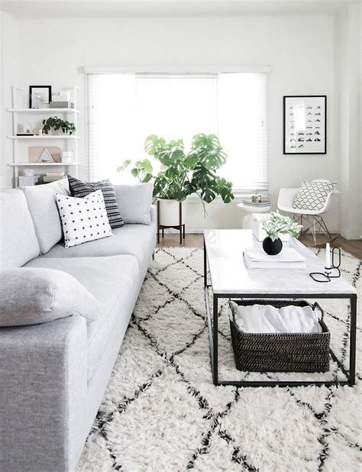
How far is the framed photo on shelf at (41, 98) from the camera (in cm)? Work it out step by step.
Edges: (40, 85), (40, 108)
Physical size ~ 29.5 cm
Apparent size = 108 - 85 = 23 px
Focal length ~ 460 px
Distance = focal length * physical size / apparent size = 460 * 29.5 / 23 = 590.0 cm
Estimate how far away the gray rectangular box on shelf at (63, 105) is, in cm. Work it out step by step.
Edges: (49, 105), (73, 105)
Physical size ~ 30.3 cm
Apparent size = 73 - 49 = 24 px
Distance = focal length * physical size / apparent size = 460 * 30.3 / 24 = 580.8 cm
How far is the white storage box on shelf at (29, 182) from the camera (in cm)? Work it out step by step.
Edges: (18, 181), (38, 180)
Physical size ~ 25.3 cm
Apparent size = sqrt((38 - 18)**2 + (181 - 180)**2) = 20 px
Distance = focal length * physical size / apparent size = 460 * 25.3 / 20 = 581.9 cm
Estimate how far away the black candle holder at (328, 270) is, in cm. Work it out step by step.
Edges: (326, 246), (326, 282)
Physical size ~ 17.5 cm
Apparent size = 282 - 246 = 36 px
Distance = focal length * physical size / apparent size = 460 * 17.5 / 36 = 223.6 cm
